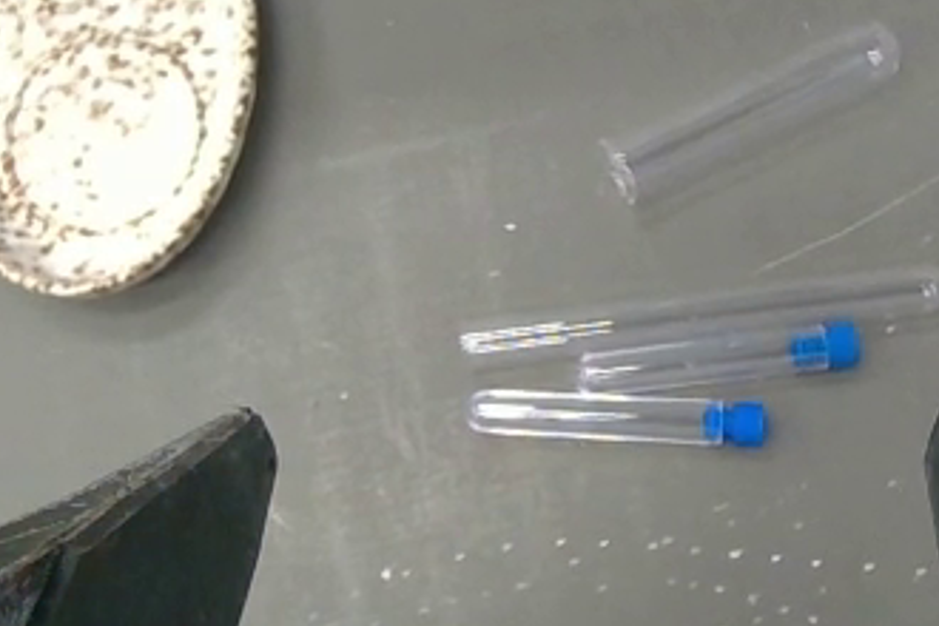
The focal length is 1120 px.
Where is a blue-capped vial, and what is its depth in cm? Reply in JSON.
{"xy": [775, 351], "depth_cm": 34.1}
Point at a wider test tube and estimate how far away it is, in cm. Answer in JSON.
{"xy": [837, 72], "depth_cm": 36.3}
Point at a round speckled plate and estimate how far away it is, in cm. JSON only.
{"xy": [78, 52], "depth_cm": 36.3}
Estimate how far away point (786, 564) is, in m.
0.326
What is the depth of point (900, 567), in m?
0.325
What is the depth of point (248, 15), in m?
0.353
